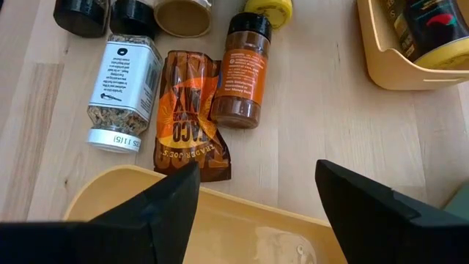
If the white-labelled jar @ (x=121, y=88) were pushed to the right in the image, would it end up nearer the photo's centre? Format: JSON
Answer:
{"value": "yes"}
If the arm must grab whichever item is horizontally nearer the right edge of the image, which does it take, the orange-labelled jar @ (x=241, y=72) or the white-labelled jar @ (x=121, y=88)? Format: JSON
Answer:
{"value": "the orange-labelled jar"}
